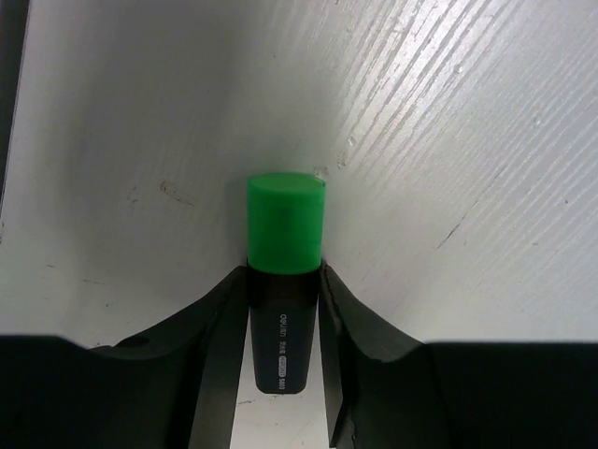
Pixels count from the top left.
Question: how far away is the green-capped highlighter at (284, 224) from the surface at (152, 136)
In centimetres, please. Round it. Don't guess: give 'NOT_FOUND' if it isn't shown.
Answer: 5

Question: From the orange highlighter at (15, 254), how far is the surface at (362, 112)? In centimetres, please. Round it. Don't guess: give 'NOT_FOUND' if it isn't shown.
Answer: NOT_FOUND

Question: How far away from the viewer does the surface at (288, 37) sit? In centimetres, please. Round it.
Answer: 11

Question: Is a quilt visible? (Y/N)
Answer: N

